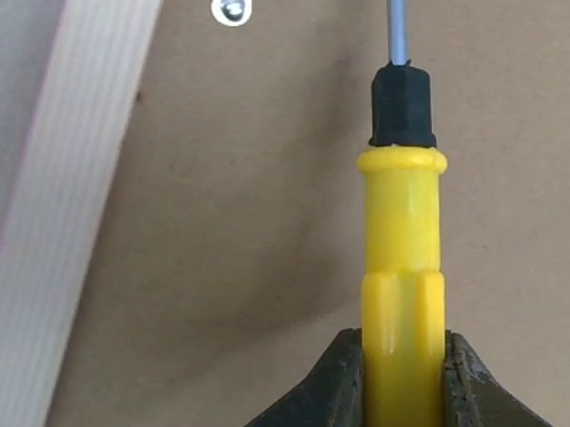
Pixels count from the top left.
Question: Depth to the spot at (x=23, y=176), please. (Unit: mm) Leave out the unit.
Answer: 141

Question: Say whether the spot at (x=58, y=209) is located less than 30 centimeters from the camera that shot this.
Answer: Yes

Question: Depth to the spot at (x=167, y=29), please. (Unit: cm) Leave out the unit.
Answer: 14.3

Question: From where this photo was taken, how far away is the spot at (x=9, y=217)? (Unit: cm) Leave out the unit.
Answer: 14.2

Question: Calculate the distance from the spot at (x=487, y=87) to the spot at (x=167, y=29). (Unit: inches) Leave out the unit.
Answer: 3.3

